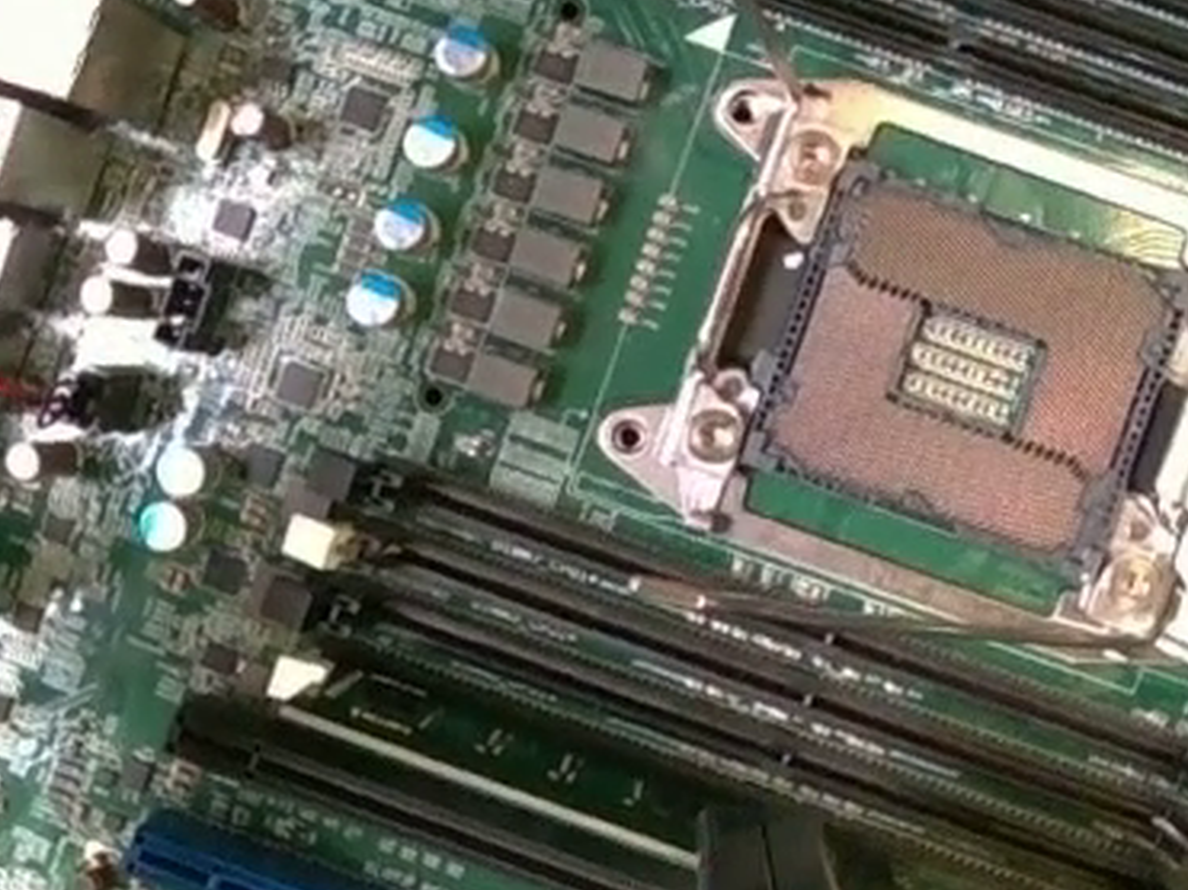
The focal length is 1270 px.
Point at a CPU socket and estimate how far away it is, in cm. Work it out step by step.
Pixel: (959, 369)
Opposite edges: (791, 310), (1145, 434)
Span in the image = √((1145 − 791)² + (434 − 310)²) = 375 px
Real span ≈ 5.9 cm
Distance from the camera = focal length × real span ÷ span in the image = 1270 × 5.9 ÷ 375 = 20.0 cm
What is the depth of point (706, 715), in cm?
20.1
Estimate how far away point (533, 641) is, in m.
0.205
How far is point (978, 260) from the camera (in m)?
0.201
